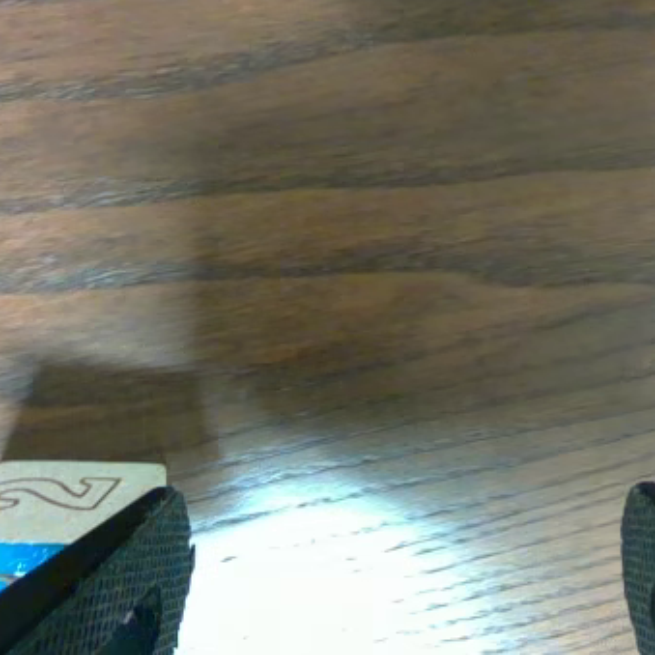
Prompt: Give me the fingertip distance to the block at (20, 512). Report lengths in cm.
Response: 5.4 centimetres.

